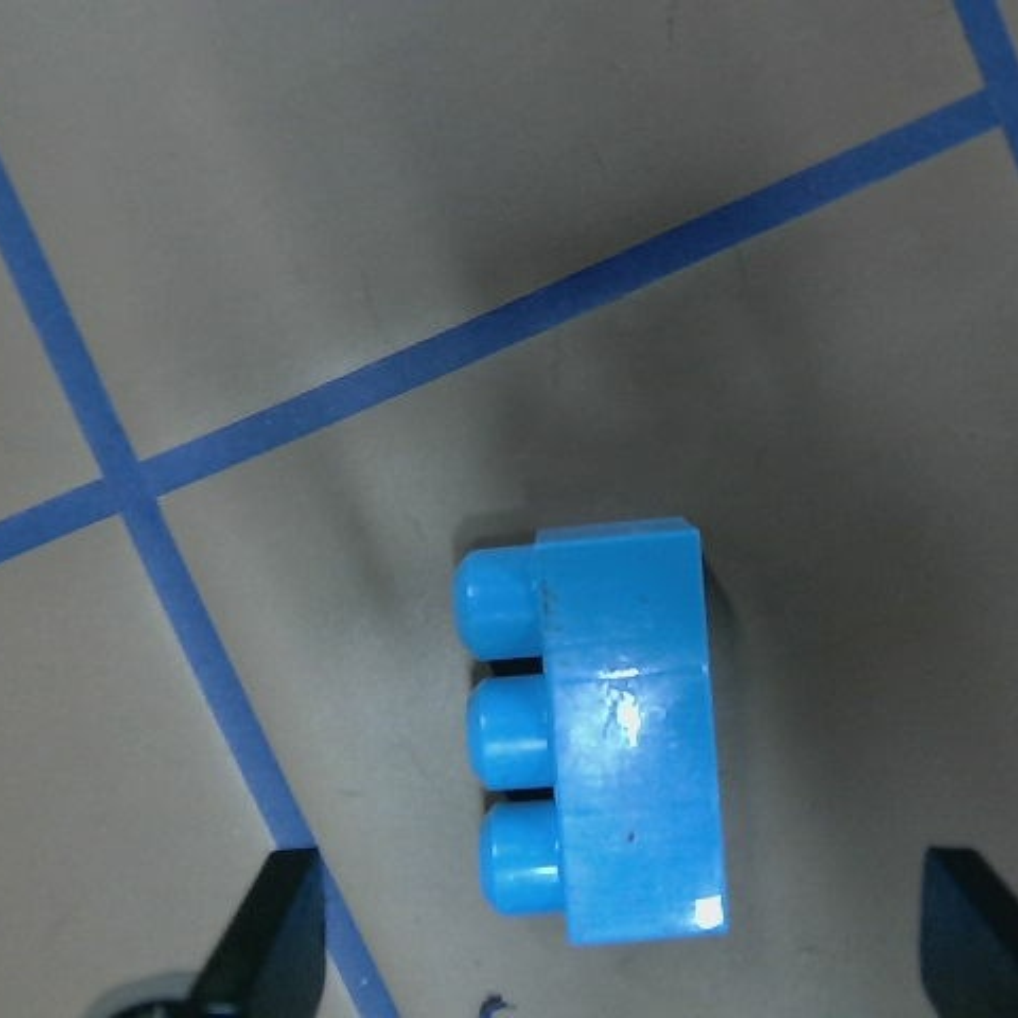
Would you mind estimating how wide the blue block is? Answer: about 56mm
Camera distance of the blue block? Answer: about 221mm
